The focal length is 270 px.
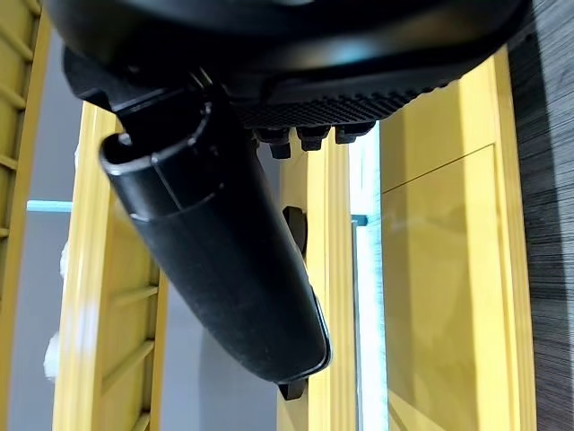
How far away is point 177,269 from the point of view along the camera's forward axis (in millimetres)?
65

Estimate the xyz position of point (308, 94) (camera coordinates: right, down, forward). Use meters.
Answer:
(0.005, -0.029, 0.063)

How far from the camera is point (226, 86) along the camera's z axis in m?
0.060

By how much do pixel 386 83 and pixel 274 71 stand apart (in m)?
0.024

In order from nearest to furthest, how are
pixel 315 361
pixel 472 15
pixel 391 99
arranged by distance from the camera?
1. pixel 472 15
2. pixel 391 99
3. pixel 315 361

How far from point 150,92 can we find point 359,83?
4.3 centimetres

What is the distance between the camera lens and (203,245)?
0.064 m

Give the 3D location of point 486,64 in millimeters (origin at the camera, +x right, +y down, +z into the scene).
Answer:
(450, -351, 606)

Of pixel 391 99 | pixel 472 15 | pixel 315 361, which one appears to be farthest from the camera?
pixel 315 361

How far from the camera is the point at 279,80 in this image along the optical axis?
0.058 metres

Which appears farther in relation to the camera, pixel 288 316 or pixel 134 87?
pixel 288 316

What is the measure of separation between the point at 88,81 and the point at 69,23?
12 millimetres

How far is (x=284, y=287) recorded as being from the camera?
0.256 feet

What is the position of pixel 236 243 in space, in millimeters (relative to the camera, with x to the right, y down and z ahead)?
(-12, 5, 66)

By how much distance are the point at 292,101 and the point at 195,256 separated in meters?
0.044

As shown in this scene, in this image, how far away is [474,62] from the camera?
5.1 cm

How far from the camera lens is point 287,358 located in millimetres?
85

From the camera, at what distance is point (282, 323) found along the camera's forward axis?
80mm

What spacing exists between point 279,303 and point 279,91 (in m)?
0.056

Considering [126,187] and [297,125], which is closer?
[126,187]

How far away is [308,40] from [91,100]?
0.154ft

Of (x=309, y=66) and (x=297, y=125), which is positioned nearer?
(x=309, y=66)

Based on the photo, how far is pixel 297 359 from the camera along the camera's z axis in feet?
0.285
